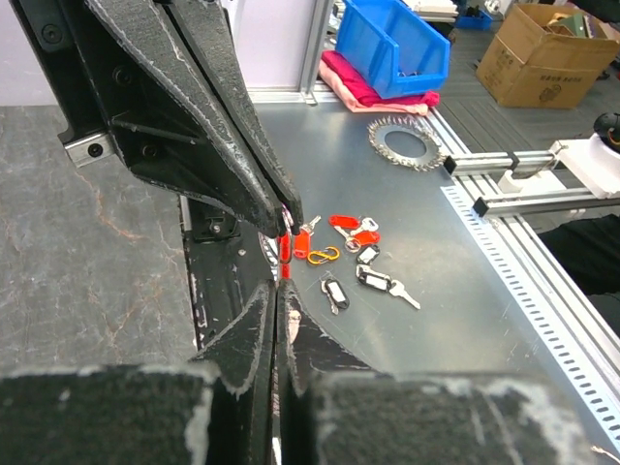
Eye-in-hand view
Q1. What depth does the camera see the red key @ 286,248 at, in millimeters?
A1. about 146 mm

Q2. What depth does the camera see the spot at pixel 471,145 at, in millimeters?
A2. about 2392 mm

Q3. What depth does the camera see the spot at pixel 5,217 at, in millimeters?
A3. about 559 mm

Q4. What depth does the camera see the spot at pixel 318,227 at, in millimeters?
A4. about 662 mm

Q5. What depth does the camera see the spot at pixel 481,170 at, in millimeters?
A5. about 843 mm

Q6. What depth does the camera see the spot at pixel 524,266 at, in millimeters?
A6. about 697 mm

